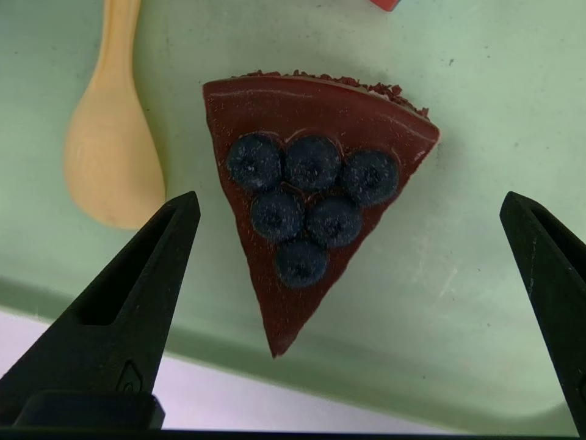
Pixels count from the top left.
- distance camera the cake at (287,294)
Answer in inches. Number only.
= 4.8
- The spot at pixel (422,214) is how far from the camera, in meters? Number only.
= 0.158
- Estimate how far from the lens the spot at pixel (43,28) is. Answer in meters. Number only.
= 0.154
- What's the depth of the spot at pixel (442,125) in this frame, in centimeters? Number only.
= 15.0
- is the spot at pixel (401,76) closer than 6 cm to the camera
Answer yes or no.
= No
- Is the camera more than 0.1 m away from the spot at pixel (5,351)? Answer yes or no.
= Yes
